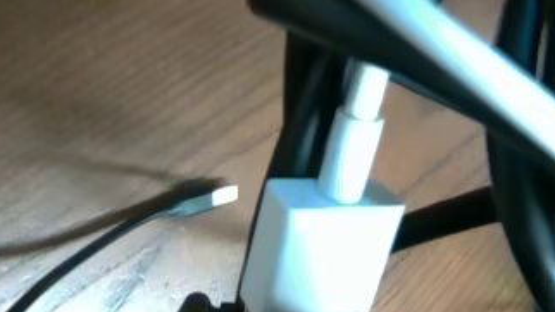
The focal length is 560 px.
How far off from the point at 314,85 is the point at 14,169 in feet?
0.539

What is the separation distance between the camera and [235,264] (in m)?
0.253

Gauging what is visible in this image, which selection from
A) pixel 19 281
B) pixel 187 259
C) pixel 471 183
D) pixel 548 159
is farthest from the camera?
pixel 471 183

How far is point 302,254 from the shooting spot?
3.04 inches

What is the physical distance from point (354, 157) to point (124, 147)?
16.6 cm

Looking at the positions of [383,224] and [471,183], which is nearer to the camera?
[383,224]

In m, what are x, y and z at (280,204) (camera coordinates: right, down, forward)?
(0.000, 0.006, 0.076)

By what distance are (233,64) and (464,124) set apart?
14.8cm

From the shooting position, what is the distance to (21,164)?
20.8 centimetres

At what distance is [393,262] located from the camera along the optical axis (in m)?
0.298

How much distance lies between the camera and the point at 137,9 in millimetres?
226

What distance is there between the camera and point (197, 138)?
241mm

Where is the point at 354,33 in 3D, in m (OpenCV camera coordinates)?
(0.010, -0.015, 0.069)

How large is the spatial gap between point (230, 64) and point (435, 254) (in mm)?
157

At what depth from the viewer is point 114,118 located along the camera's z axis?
224 millimetres

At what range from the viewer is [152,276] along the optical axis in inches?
9.23

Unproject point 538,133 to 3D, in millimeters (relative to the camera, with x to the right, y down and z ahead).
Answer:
(31, -3, 67)

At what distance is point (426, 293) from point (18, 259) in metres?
0.208

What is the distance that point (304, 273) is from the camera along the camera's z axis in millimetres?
78

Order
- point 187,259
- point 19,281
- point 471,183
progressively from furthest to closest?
point 471,183 > point 187,259 > point 19,281

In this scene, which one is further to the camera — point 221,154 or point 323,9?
point 221,154

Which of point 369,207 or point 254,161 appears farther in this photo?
point 254,161

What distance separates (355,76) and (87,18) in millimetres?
171
